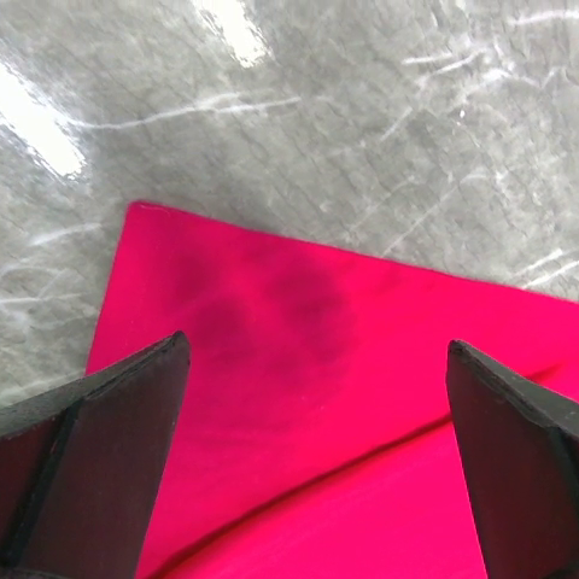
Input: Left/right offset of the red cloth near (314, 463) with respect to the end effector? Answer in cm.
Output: 0.7 centimetres left
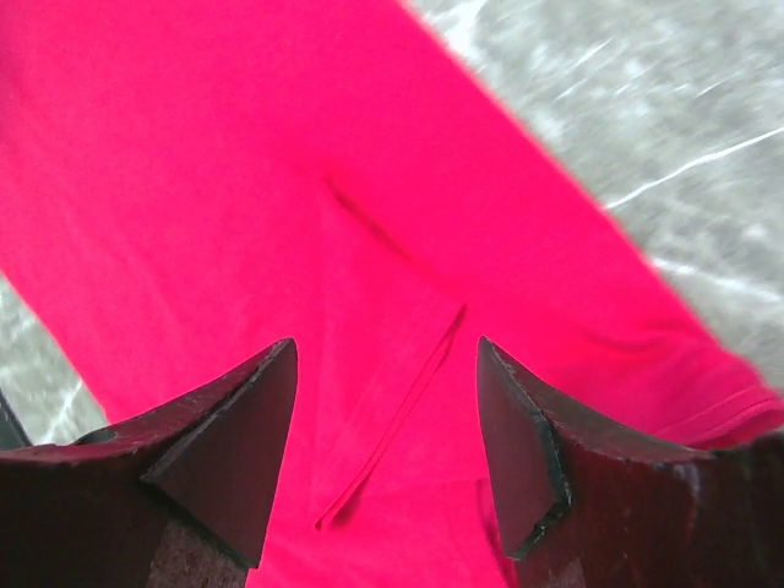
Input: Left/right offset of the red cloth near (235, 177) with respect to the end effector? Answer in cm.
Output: 10.2 centimetres left
